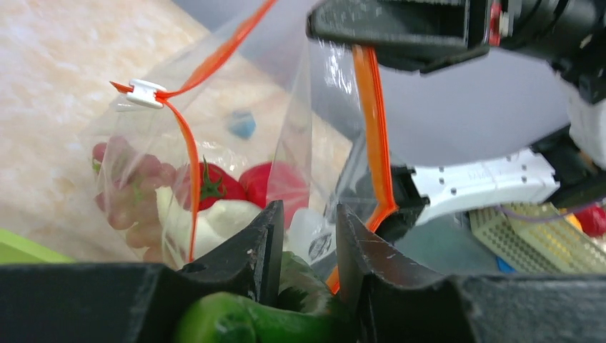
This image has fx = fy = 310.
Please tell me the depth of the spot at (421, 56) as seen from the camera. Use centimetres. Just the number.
17.4

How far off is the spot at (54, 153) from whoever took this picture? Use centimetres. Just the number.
33.6

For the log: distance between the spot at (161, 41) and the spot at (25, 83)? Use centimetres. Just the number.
22.6

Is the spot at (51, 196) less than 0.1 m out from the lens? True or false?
false

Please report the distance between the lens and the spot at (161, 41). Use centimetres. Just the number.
53.7

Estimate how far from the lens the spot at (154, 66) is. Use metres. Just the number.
0.485

